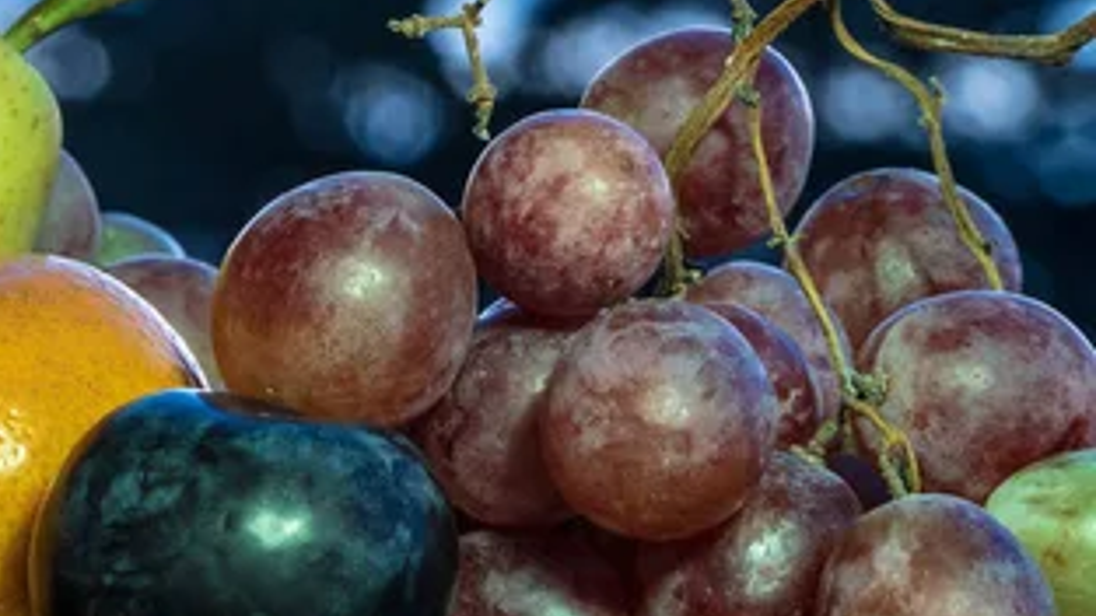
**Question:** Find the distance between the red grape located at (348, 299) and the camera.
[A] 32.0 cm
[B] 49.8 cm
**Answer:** [B]

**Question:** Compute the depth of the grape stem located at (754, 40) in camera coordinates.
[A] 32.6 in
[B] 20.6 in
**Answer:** [B]

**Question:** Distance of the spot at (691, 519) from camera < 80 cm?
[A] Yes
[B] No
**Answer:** [A]

